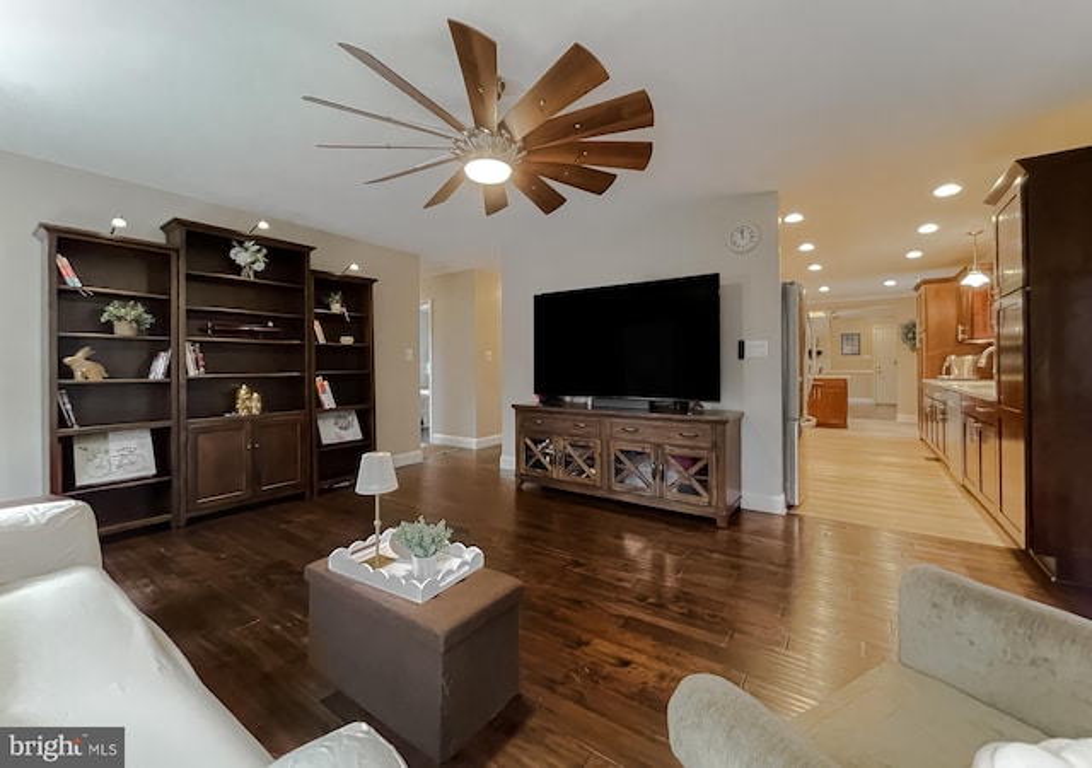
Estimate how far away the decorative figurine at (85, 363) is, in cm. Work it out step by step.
Endpoints: (81, 348), (102, 380)
Real size ≈ 25.7 cm
Size in the image = √((102 - 81)² + (380 - 348)²) = 38 px
Focal length ≈ 460 px
Distance = focal length · real size / size in the image = 460 · 25.7 / 38 = 311.1 cm
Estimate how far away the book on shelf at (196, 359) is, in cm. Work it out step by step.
Endpoints: (192, 342), (196, 375)
Real size ≈ 26.2 cm
Size in the image = √((196 - 192)² + (375 - 342)²) = 33 px
Distance = focal length · real size / size in the image = 460 · 26.2 / 33 = 365.2 cm
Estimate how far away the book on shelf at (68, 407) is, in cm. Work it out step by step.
Endpoints: (60, 389), (74, 429)
Real size ≈ 27.4 cm
Size in the image = √((74 - 60)² + (429 - 389)²) = 42 px
Distance = focal length · real size / size in the image = 460 · 27.4 / 42 = 300.1 cm
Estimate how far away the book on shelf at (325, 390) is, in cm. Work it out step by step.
Endpoints: (318, 375), (330, 409)
Real size ≈ 34.0 cm
Size in the image = √((330 - 318)² + (409 - 375)²) = 36 px
Distance = focal length · real size / size in the image = 460 · 34.0 / 36 = 434.4 cm
